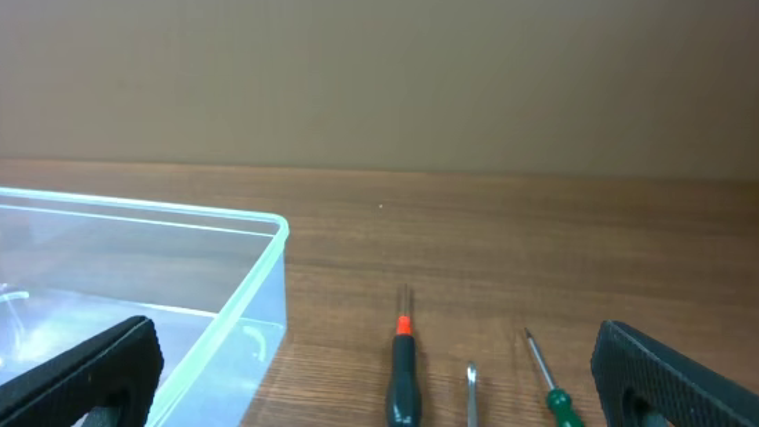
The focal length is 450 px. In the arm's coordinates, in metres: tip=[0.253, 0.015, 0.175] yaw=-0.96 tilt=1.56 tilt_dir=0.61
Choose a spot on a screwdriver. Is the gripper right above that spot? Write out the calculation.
Screwdriver: at (558, 400)
Going straight down, the gripper lands: below the picture
Gap right in the picture ≈ 0.113 m
Gap up in the picture ≈ 0.128 m
Picture right, in the arm's axes = (cos(yaw), sin(yaw)) = (cos(-0.96), sin(-0.96)) = (0.574, -0.819)
Picture up, in the arm's axes = (-sin(yaw), cos(yaw)) = (0.819, 0.574)
Move = gap right × picture right + gap up × picture up = 0.113 × (0.574, -0.819) + 0.128 × (0.819, 0.574) = (0.170, -0.019) m
Target = tip + move = (0.253, 0.015) + (0.170, -0.019) = (0.423, -0.004) m
Distance to move = √(0.170² + (-0.019)²) = 0.171 m
Lined up (within 0.02 m)? 0.171 ≥ 0.02, so no
